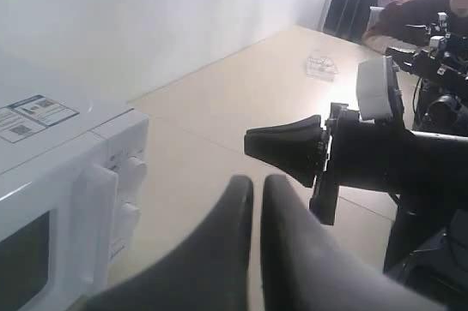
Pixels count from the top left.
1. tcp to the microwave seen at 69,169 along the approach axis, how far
29.9 cm
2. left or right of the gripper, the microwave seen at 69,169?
left
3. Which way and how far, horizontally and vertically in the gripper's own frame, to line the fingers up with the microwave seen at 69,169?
20.7 cm left and 14.8 cm down
